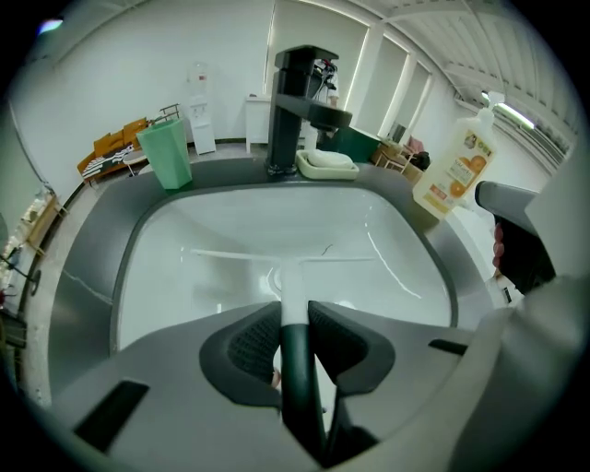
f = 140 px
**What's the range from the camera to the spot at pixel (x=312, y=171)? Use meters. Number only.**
0.235

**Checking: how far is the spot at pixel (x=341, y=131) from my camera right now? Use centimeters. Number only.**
195.2

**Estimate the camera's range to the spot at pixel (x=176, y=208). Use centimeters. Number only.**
18.9

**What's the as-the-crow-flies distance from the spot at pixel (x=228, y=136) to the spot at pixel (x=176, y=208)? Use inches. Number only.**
110.5

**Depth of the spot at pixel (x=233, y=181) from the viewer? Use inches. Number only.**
8.3

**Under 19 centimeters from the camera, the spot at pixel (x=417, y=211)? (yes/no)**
no

